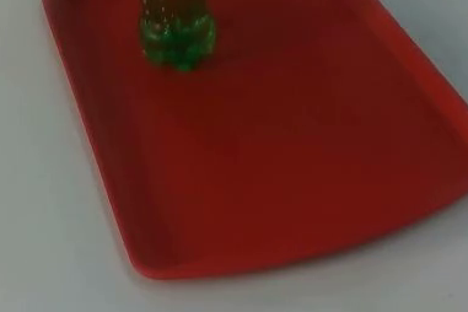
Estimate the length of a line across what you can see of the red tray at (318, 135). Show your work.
Physical size ~ 25.6 cm
Edge pixels: (91, 142), (406, 35)
Size in pixels = sqrt((406 - 91)**2 + (142 - 35)**2) = 333 px
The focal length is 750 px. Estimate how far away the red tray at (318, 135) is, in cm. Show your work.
Distance = focal length * physical size / size in pixels = 750 * 25.6 / 333 = 57.7 cm
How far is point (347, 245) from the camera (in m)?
0.46
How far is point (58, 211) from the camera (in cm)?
52.0
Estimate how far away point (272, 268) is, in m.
0.47
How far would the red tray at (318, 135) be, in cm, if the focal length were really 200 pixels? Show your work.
Distance = focal length * physical size / size in pixels = 200 * 25.6 / 333 = 15.4 cm
